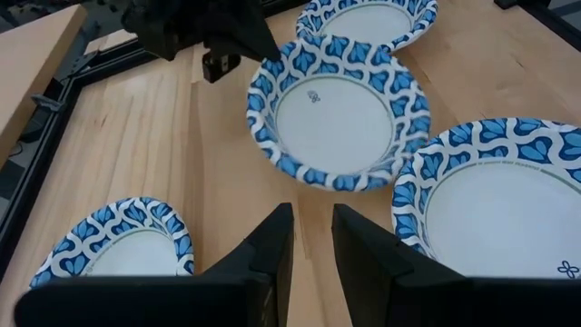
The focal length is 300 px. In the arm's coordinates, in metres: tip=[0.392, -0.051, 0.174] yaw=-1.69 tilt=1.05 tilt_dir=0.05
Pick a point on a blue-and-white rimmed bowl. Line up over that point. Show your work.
Blue-and-white rimmed bowl: pixel (130, 241)
Spot straight below the gripper: (365, 316)
Offset right in the image ≈ -0.246 m
Offset up in the image ≈ 0.086 m
Image right, in the arm's axes = (cos(yaw), sin(yaw)) = (cos(-1.69), sin(-1.69)) = (-0.119, -0.993)
Image up, in the arm's axes = (-sin(yaw), cos(yaw)) = (0.993, -0.119)
Move = offset right * image right + offset up * image up = -0.246 * (-0.119, -0.993) + 0.086 * (0.993, -0.119) = (0.115, 0.234) m
New position = tip + move = (0.392, -0.051) + (0.115, 0.234) = (0.507, 0.183) m
Length of the move = sqrt(0.115^2 + 0.234^2) = 0.261 m
Lined up to begin with (within 0.02 m)? 0.261 >= 0.02, so no
